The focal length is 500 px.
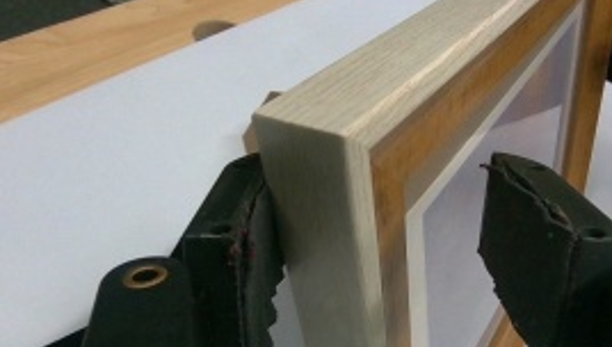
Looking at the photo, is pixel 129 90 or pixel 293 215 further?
pixel 129 90

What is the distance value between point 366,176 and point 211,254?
26 mm

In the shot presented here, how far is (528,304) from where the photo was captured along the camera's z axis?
0.08m

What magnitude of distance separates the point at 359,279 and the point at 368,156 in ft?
0.07

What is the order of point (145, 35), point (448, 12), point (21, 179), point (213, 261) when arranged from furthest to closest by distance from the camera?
point (145, 35)
point (21, 179)
point (448, 12)
point (213, 261)

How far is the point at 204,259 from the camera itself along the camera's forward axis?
7.3 cm

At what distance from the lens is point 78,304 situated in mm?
243

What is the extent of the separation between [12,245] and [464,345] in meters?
0.22

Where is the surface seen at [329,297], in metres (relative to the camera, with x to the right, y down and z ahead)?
(0.004, 0.023, 0.090)

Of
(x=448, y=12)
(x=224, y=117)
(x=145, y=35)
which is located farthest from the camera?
(x=145, y=35)

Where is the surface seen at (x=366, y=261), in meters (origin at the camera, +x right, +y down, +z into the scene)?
(0.010, 0.015, 0.082)

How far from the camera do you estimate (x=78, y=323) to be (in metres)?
0.24

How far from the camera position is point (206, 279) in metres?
0.07

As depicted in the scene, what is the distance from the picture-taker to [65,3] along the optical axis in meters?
1.46

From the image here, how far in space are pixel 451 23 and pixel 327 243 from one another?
6.0cm

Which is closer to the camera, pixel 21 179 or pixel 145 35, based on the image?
pixel 21 179

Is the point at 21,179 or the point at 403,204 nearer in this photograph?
the point at 403,204

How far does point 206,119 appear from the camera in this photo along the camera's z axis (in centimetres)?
34.5

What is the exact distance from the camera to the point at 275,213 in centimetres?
9.1

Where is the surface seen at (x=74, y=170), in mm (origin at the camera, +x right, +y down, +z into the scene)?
(-134, -2, 296)

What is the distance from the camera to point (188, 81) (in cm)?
36.9

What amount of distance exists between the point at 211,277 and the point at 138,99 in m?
0.30

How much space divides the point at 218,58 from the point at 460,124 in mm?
315
